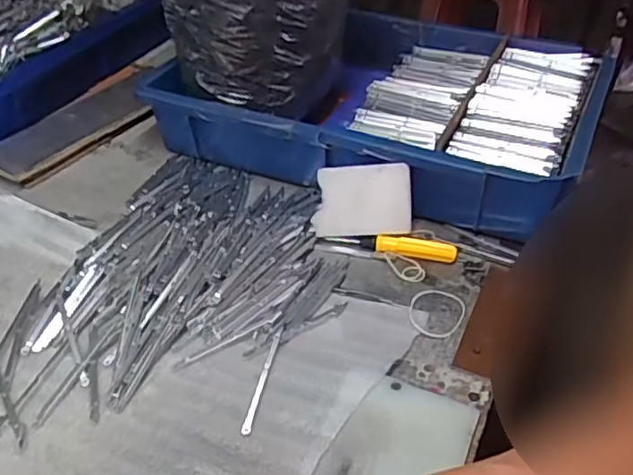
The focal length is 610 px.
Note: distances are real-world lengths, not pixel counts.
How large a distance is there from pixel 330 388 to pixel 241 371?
0.221ft

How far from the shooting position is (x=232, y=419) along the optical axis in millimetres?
403

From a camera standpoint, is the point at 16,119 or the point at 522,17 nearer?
the point at 16,119

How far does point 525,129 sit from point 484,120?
0.123 feet

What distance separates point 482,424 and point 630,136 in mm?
1510

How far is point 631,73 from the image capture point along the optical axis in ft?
5.818

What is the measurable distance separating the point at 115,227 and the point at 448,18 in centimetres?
122.2

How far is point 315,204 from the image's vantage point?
0.572 m

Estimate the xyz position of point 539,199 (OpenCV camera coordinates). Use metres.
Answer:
(0.182, -0.031, 0.502)

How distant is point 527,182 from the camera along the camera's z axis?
48.8cm

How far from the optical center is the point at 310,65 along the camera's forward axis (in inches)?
24.20

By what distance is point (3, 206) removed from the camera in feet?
1.893

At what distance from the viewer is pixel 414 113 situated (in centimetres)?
60.8

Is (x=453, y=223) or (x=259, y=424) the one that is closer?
(x=259, y=424)

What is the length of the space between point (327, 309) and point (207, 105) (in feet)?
0.766

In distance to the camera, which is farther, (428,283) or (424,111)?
(424,111)

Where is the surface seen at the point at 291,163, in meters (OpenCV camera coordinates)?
(-0.023, -0.069, 0.586)

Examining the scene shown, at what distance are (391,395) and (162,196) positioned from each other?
0.973ft

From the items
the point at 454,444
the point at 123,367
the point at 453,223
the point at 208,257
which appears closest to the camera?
the point at 454,444

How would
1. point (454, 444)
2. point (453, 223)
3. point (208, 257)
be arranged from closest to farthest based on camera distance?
point (454, 444), point (208, 257), point (453, 223)

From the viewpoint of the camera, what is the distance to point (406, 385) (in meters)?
0.418

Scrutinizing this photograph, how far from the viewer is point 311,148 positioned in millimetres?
557

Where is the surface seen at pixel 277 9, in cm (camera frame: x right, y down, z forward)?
(-3.4, -20.0, 55.6)
